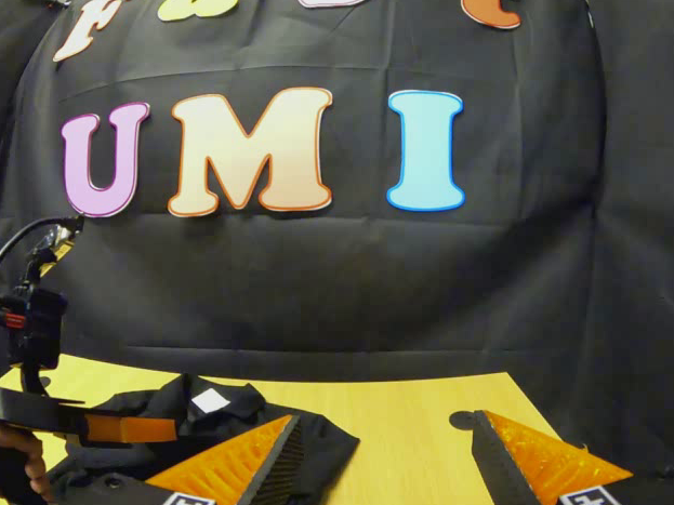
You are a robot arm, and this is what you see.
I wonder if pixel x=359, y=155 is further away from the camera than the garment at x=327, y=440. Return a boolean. True
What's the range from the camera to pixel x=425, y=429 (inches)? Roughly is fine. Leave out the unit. 19
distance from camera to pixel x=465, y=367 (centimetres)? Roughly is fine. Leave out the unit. 84
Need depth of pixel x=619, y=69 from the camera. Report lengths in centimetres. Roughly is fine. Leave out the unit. 62
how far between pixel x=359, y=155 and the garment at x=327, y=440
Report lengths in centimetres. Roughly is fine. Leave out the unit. 61
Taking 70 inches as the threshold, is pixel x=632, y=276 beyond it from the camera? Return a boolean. False
